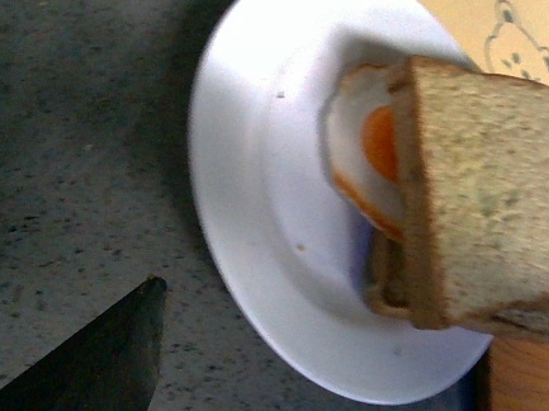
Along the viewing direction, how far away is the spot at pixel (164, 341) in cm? 18.8 cm
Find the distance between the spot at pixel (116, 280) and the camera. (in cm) 18.2 cm
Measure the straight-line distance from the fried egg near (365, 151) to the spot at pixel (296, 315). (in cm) 8.7 cm
